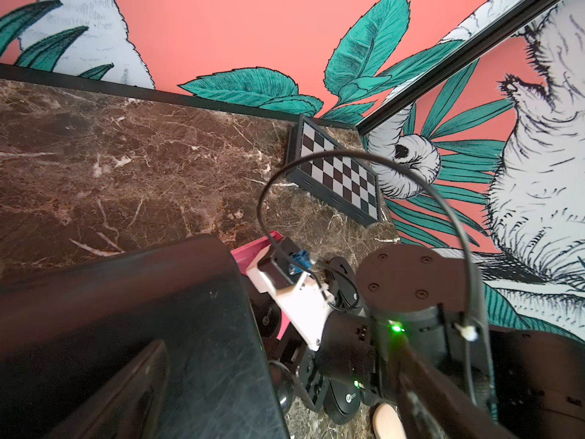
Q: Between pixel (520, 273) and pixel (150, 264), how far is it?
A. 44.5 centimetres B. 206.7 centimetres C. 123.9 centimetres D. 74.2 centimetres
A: D
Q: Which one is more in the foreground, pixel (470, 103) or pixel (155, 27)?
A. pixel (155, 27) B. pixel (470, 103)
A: A
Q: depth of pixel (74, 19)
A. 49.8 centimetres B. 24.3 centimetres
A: B
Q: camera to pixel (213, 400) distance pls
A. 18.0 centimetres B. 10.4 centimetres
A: B
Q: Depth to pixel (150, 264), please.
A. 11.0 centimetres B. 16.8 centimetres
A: A
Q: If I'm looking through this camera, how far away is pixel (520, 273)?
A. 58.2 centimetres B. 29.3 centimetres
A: A
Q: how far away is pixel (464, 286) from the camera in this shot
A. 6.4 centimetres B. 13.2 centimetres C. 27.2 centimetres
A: B
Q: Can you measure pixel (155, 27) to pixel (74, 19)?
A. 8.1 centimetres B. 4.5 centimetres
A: A
